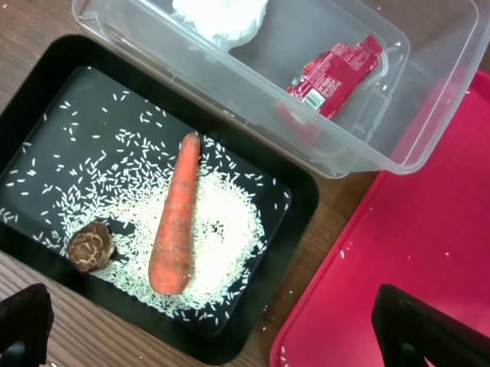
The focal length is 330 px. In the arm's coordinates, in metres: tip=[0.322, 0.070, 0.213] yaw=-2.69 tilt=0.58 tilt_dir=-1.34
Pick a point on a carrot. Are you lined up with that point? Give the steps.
Carrot: pixel (169, 265)
Going straight down, the gripper lands at: (181, 248)
Error right in the picture ≈ -0.010 m
Error up in the picture ≈ -0.014 m
Picture right, in the arm's axes = (cos(yaw), sin(yaw)) = (cos(-2.69), sin(-2.69)) = (-0.900, -0.436)
Picture up, in the arm's axes = (-sin(yaw), cos(yaw)) = (0.436, -0.900)
Move = error right * picture right + error up * picture up = -0.010 * (-0.900, -0.436) + (-0.014) * (0.436, -0.900) = (0.003, 0.017) m
Goal = tip + move = (0.322, 0.070) + (0.003, 0.017) = (0.325, 0.087) m
Length of the move = sqrt(0.003^2 + 0.017^2) = 0.017 m
Lined up (within 0.02 m)? 0.017 < 0.02, so yes
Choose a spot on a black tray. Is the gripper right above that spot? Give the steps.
Black tray: pixel (65, 77)
Going straight down, the gripper lands at: (181, 248)
Error right in the picture ≈ -0.111 m
Error up in the picture ≈ 0.155 m
Picture right, in the arm's axes = (cos(yaw), sin(yaw)) = (cos(-2.69), sin(-2.69)) = (-0.900, -0.436)
Picture up, in the arm's axes = (-sin(yaw), cos(yaw)) = (0.436, -0.900)
Move = error right * picture right + error up * picture up = -0.111 * (-0.900, -0.436) + 0.155 * (0.436, -0.900) = (0.167, -0.091) m
Goal = tip + move = (0.322, 0.070) + (0.167, -0.091) = (0.489, -0.021) m
Length of the move = sqrt(0.167^2 + (-0.091)^2) = 0.190 m
Lined up (within 0.02 m)? 0.190 >= 0.02, so no
